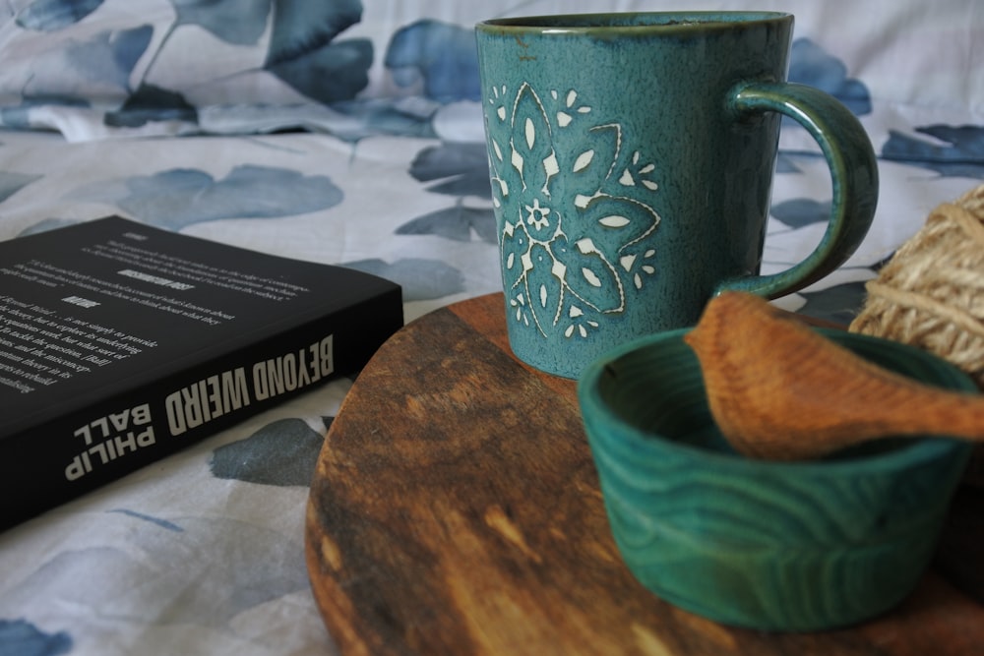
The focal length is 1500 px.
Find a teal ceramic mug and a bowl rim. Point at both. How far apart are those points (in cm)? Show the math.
Teal ceramic mug: pixel (647, 171), depth ≈ 42.3 cm
Bowl rim: pixel (778, 466), depth ≈ 32.2 cm
Difference in the image plane ≈ 7.6 cm
Depth difference = 42.3 − 32.2 = 10.1 cm
Distance = √(difference in the image plane² + depth difference²) = √(7.6² + 10.1²) = 12.6 cm
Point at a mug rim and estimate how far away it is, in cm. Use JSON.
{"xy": [629, 23], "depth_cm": 48.6}
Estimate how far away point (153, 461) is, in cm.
43.6
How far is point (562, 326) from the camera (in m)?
0.454
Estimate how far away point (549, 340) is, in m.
0.458
